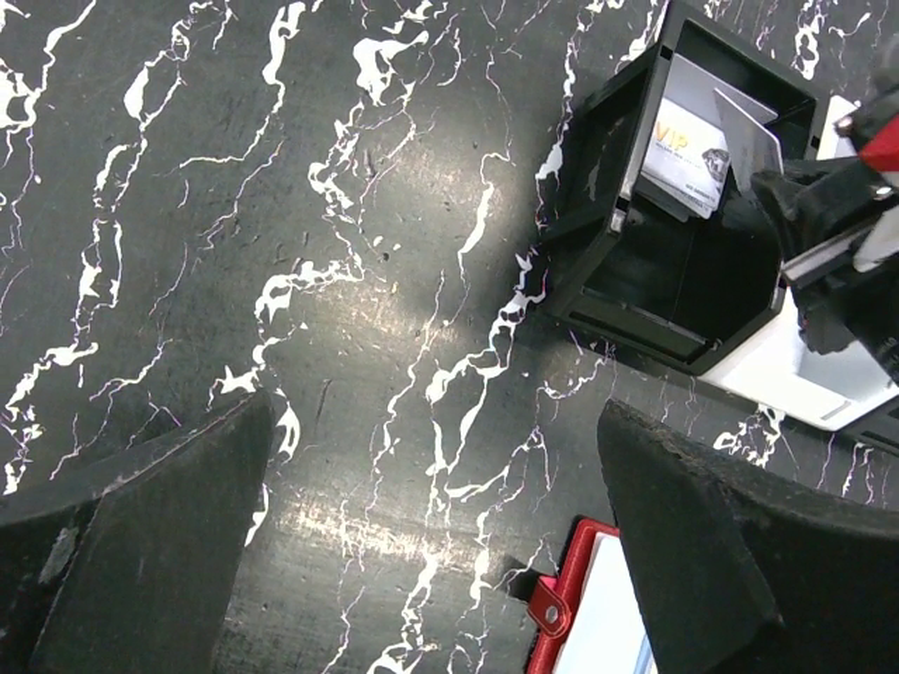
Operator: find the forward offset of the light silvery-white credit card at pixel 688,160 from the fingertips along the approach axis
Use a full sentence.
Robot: The remaining forward travel before the fingers are even with the light silvery-white credit card at pixel 688,160 is 244mm.
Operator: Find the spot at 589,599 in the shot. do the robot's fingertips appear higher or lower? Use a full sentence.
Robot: In the shot, the robot's fingertips appear higher than the spot at 589,599.
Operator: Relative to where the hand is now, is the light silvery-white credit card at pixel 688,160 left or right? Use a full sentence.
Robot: To center on the light silvery-white credit card at pixel 688,160, the arm must translate right.
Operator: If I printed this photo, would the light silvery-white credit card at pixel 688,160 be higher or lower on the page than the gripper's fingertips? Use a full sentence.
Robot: In the photo, the light silvery-white credit card at pixel 688,160 appears higher than the gripper's fingertips.
